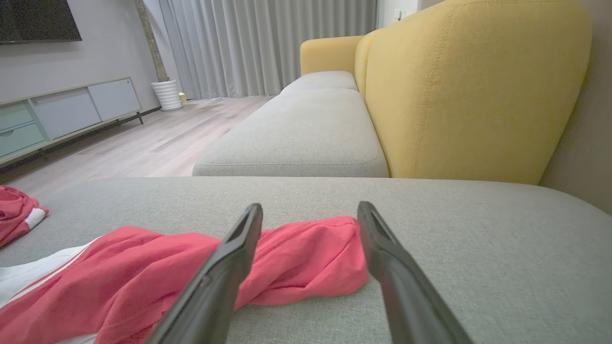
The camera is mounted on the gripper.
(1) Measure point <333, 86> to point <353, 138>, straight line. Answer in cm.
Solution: ~112.6 centimeters
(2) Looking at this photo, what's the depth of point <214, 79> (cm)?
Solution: 375.6 centimeters from the camera.
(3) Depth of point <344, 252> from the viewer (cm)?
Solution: Maybe 23.2 centimeters.
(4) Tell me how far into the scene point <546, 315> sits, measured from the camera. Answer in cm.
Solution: Maybe 19.9 centimeters.
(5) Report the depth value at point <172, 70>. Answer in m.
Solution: I'd estimate 3.588 meters.
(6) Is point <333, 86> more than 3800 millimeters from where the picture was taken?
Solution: No
